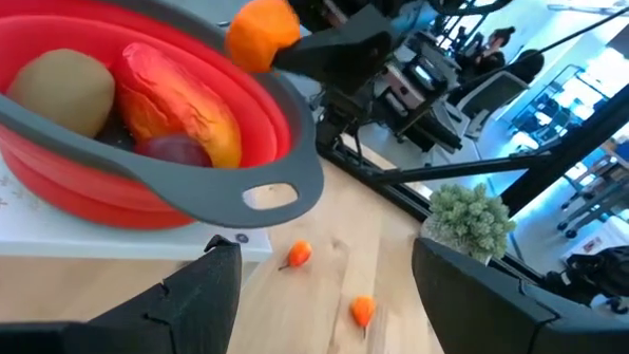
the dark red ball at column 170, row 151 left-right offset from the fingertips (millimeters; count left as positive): 77
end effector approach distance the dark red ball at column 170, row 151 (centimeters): 8.3
